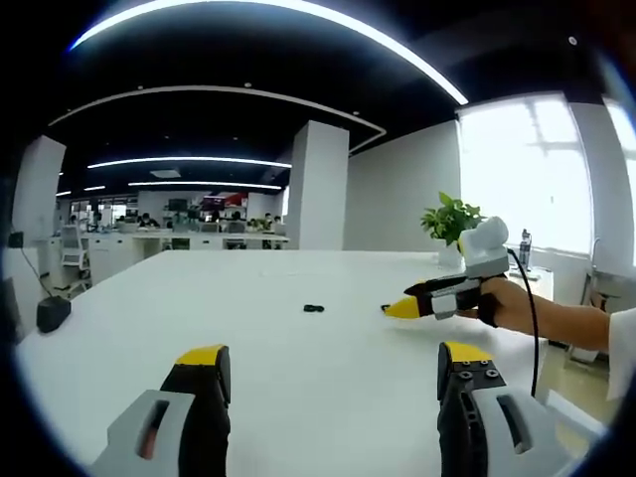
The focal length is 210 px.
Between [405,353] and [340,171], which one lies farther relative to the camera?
[340,171]

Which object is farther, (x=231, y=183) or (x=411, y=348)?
(x=231, y=183)

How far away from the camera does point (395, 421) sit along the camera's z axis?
110mm

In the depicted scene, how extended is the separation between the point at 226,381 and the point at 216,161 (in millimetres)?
5394

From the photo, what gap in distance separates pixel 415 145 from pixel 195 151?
181.62 inches

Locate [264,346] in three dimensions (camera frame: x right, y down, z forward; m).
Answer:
(-0.068, 0.105, 0.206)

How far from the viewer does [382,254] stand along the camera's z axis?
1.099 metres

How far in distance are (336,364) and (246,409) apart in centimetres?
10.2

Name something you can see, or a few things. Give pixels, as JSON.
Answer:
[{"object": "bright window", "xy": [523, 168]}]

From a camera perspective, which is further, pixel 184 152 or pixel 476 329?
pixel 184 152

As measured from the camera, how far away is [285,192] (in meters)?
5.053

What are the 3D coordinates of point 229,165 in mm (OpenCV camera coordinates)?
(-2457, -2103, 4560)

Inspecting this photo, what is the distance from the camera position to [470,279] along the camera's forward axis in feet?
0.790

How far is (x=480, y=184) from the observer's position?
1.929m

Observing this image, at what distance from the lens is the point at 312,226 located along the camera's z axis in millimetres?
3032

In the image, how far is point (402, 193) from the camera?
9.514 feet

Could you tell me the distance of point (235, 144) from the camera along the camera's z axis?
3.760 metres

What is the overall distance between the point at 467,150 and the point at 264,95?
276.8 cm
